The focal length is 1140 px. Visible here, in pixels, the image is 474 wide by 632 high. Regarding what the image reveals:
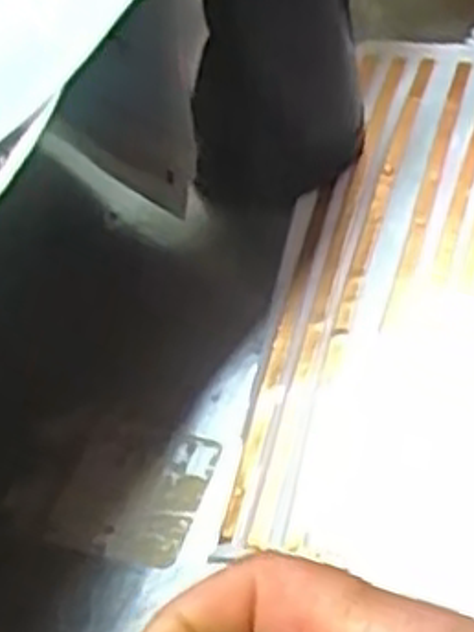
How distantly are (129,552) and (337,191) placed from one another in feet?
0.56

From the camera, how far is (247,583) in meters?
0.25

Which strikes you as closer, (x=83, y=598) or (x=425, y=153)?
(x=83, y=598)

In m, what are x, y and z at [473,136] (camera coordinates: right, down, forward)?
(0.102, -0.078, 0.487)

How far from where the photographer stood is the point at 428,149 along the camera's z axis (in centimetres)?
47.1

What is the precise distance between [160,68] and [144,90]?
0.066ft

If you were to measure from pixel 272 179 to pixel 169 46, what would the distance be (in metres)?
0.08

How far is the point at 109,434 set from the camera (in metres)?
0.42

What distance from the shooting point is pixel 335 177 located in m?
0.47

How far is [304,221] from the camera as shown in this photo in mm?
459

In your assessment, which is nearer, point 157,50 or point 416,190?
point 157,50

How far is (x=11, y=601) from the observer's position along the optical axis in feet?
1.34

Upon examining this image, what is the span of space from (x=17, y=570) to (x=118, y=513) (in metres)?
0.05

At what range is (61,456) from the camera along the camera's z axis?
41.8 centimetres

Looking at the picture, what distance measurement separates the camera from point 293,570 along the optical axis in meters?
0.25

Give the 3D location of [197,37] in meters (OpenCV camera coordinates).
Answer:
(-0.013, -0.096, 0.397)

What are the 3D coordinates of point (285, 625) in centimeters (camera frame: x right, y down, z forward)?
(1.1, 6.7, 24.5)

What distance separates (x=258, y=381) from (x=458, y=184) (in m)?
0.12

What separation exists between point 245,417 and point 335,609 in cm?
17.6

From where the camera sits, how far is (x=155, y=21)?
0.40 metres
